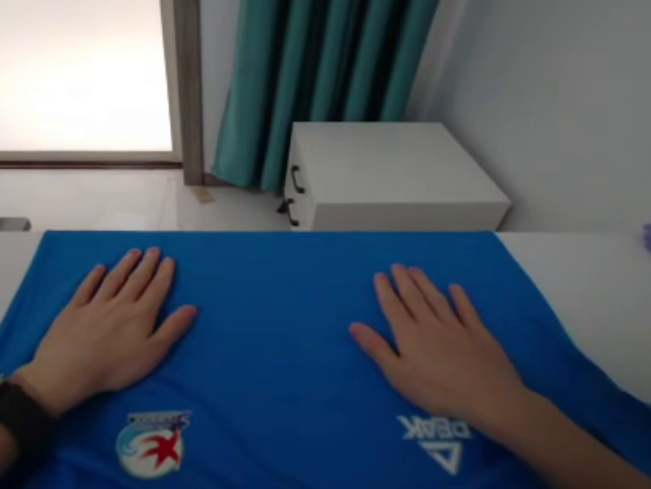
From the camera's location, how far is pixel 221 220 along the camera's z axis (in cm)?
168.6

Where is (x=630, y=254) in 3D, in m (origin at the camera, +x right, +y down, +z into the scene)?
(0.356, 0.005, 0.701)

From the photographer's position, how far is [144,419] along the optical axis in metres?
0.419

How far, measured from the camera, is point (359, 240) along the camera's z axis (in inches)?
23.54

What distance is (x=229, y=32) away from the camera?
1120mm

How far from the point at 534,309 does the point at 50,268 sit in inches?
18.18

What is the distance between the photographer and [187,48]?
1229 millimetres

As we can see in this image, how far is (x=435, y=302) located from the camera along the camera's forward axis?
0.525m

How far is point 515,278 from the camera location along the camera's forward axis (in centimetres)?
57.6

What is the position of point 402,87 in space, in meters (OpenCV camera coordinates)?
(0.213, -0.549, 1.319)

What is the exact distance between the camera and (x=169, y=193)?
1786 millimetres

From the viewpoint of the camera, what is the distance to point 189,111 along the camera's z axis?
1448 mm

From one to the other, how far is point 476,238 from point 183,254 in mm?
322

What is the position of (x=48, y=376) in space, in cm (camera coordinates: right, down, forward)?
(-19.2, 11.8, 37.8)
